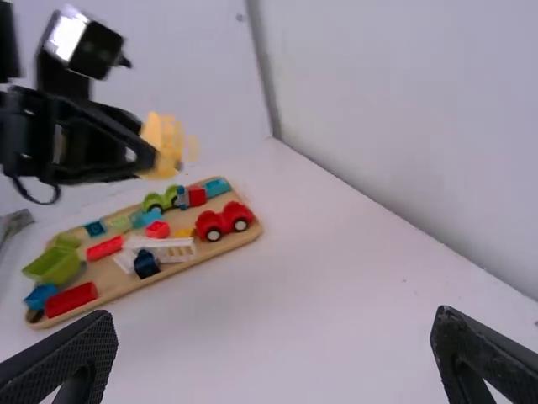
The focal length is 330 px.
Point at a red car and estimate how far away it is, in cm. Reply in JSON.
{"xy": [236, 218], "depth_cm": 55.5}
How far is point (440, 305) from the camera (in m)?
0.382
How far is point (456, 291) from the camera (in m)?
0.392
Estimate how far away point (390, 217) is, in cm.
53.6
